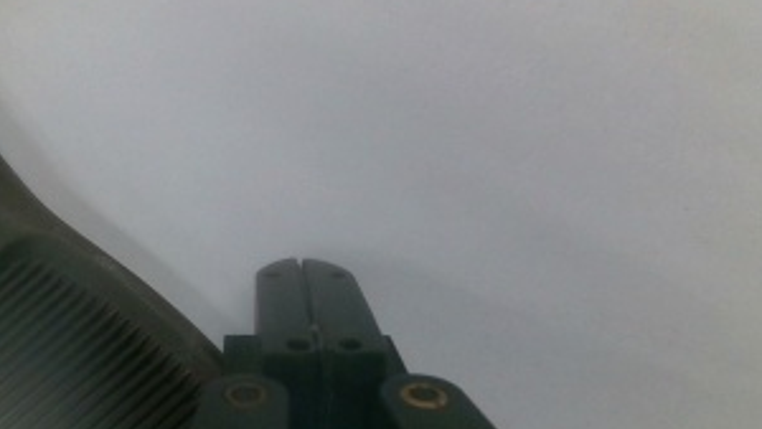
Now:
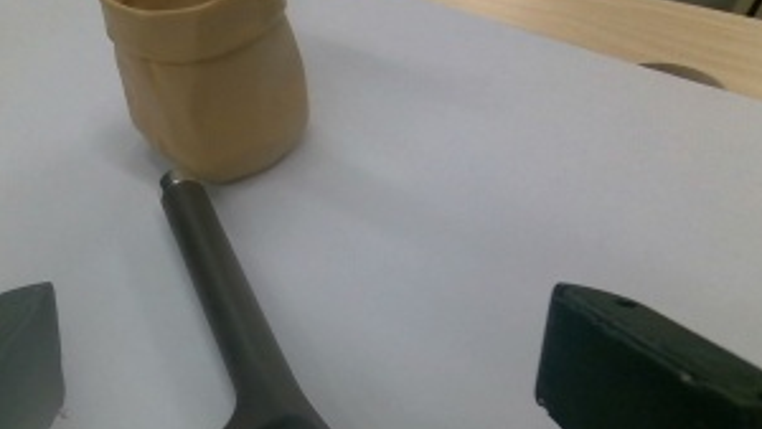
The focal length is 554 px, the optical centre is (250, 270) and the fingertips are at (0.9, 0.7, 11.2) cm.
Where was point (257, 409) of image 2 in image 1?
out of view
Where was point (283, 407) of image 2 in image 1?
[12, 225]
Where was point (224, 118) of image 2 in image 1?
out of view
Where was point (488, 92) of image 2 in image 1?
out of view
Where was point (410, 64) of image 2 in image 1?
out of view
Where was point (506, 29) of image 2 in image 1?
out of view
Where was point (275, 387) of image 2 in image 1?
out of view
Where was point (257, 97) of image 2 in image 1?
out of view
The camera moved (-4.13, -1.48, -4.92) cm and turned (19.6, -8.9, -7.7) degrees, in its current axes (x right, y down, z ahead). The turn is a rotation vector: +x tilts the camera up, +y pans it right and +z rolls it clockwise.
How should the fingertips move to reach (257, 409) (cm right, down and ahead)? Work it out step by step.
Match in image 1: out of view, so can't triangulate
Estimated depth: about 17.0 cm
Right of the camera = (x - centre x) * depth / focal length = (257 - 250) * 17.0 / 554 = 0.2 cm
Down from the camera = (y - centre y) * depth / focal length = (409 - 270) * 17.0 / 554 = 4.3 cm
From the fingertips = (right, down, depth) - fingertips = (0.2, 4.3, 17.0) - (0.9, 0.7, 11.2) = (-0.7, 3.6, 5.8) cm
Between the fingers? no
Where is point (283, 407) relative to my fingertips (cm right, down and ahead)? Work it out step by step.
Match in image 1: (12, 225)
Lens distortion: small
Corrected for the turn = (12, 225) rotated by (-19.6, 8.9, 7.7) degrees = (100, 390)
Disparity in x = 100 - 283 = -183 px
Pixels from centre = 100 - 250 = -150 px
Depth = (focal length * move right - pixels from centre * move ahead) / disparity = (554 * (-4.13) - (-150) * (-4.92)) / (-183) = (-2288.02 - 738) / (-183) = -3026.02 / (-183) = 16.5 cm
Right of the camera = (x - centre x) * depth / focal length = (283 - 250) * 16.5 / 554 = 1.0 cm
Down from the camera = (y - centre y) * depth / focal length = (407 - 270) * 16.5 / 554 = 4.1 cm
From the fingertips = (right, down, depth) - fingertips = (1.0, 4.1, 16.5) - (0.9, 0.7, 11.2) = (0.1, 3.4, 5.3) cm
Between the fingers? no
